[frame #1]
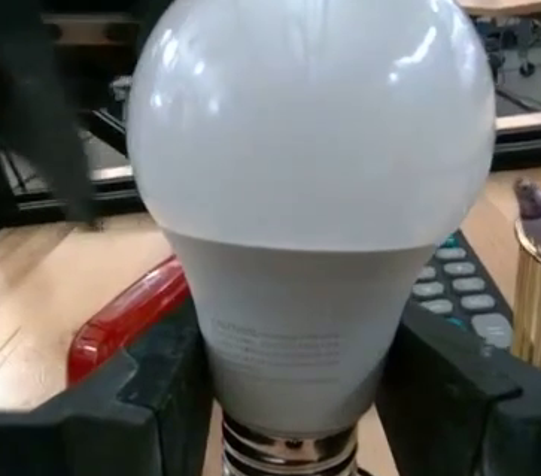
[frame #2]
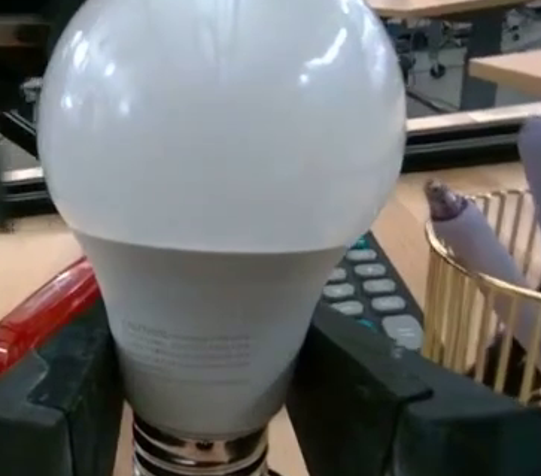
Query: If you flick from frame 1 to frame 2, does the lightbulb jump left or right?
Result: Left
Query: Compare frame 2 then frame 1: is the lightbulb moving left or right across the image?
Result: Right
